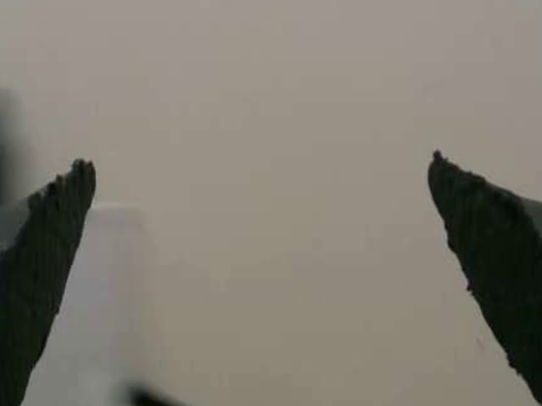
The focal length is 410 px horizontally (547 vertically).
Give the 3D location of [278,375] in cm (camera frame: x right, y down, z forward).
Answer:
(1.3, 27.0, 87.9)

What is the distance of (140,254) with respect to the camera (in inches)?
38.90

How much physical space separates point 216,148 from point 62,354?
49.6 cm

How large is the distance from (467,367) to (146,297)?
0.684m

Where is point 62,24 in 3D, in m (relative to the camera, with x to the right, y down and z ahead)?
(-0.544, -0.349, 1.014)

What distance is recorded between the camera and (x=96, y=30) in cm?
97.3

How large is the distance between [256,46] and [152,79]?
26.4cm

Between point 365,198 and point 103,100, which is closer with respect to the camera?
point 365,198

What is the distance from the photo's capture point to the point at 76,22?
39.11 inches

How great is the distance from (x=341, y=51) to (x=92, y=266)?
2.214 feet

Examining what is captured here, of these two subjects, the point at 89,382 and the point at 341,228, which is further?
the point at 89,382

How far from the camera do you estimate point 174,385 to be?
0.991 m

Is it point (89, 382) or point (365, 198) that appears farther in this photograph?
point (89, 382)

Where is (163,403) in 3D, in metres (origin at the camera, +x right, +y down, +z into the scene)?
(-0.267, 0.370, 1.014)

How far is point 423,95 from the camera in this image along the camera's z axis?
0.714 metres

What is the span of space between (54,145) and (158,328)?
47.2 cm

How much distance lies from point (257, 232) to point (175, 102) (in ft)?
0.938

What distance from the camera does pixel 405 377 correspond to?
0.779 metres

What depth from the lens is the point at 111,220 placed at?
3.314ft

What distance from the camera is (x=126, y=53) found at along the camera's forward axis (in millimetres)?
943

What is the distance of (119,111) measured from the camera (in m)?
0.967
